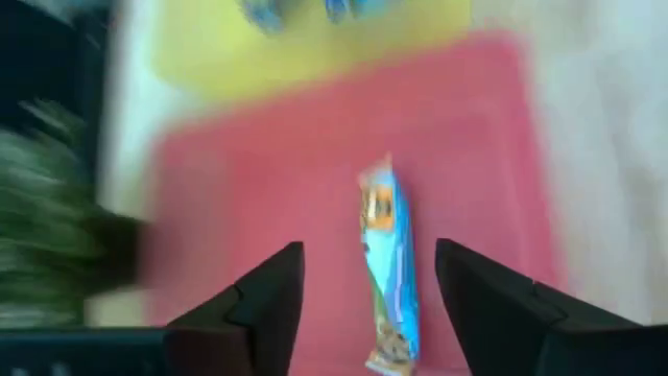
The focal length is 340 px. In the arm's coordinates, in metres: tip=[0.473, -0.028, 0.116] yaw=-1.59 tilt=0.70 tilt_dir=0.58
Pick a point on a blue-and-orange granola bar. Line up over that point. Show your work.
Blue-and-orange granola bar: at (386, 277)
Where the gripper would land: (432, 256)
Error right in the image ~ -0.021 m
Error up in the image ~ -0.012 m
Image right, in the arm's axes = (cos(yaw), sin(yaw)) = (cos(-1.59), sin(-1.59)) = (-0.019, -1.000)
Image up, in the arm's axes = (-sin(yaw), cos(yaw)) = (1.000, -0.019)
Move = error right * image right + error up * image up = -0.021 * (-0.019, -1.000) + (-0.012) * (1.000, -0.019) = (-0.012, 0.021) m
New position = tip + move = (0.473, -0.028) + (-0.012, 0.021) = (0.461, -0.007) m
Length of the move = sqrt((-0.012)**2 + 0.021**2) = 0.024 m
Lined up to begin with (within 0.02 m)? 0.024 >= 0.02, so no
